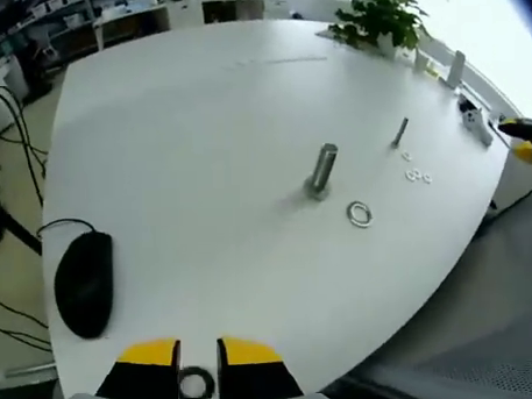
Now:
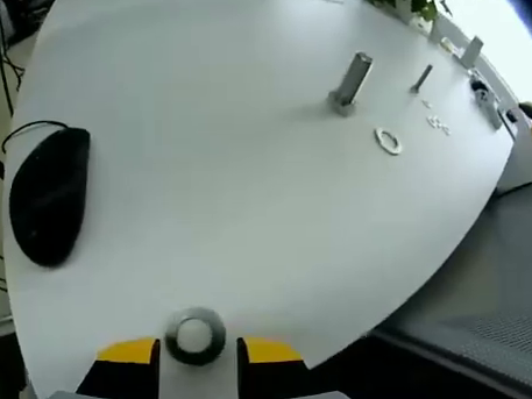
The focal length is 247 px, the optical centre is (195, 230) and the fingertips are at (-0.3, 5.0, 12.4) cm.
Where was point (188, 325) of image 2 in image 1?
[189, 378]
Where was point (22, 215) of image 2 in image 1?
[66, 300]
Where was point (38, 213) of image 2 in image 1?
[80, 301]
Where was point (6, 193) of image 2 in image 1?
[47, 277]
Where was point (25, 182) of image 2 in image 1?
[65, 274]
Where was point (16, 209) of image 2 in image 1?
[61, 296]
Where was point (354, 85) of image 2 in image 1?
[324, 174]
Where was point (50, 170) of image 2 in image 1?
[85, 266]
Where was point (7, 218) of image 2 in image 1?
[50, 298]
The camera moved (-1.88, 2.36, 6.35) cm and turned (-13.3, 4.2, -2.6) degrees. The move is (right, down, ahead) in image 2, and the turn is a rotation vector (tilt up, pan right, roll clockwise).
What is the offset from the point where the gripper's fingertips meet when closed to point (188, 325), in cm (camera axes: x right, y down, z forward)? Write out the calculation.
In image 1: (189, 378)
Lens distortion: noticeable, but triangulation still works here
Without the rotation = (189, 378) rotated by (13.3, -4.2, 2.6) degrees = (167, 308)
Parallax in x = 167 - 188 = -21 px
Pixels from centre = 167 - 195 = -28 px
Depth = (focal length * move right - pixels from centre * move ahead) / parallax = (247 * (-1.88) - (-28) * 6.35) / (-21) = (-464.36 - (-177.8)) / (-21) = -286.56 / (-21) = 13.6 cm
Right of the camera ~ -0.4 cm
Down from the camera ~ 5.5 cm
From the fingertips = (right, down, depth) - fingertips = (-0.4, 5.5, 13.6) - (-0.3, 5.0, 12.4) = (-0.1, 0.5, 1.2) cm
If I closed now, would that point be between the fingertips? maybe
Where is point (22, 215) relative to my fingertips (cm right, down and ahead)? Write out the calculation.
In image 1: (66, 300)
Lens distortion: too large to triangulate
Depth ~ 13.4 cm
Right of the camera ~ -11.4 cm
Down from the camera ~ -1.0 cm
From the fingertips = (right, down, depth) - fingertips = (-11.4, -1.0, 13.4) - (-0.3, 5.0, 12.4) = (-11.1, -6.0, 1.0) cm
If I closed now, would that point be between the fingertips? no
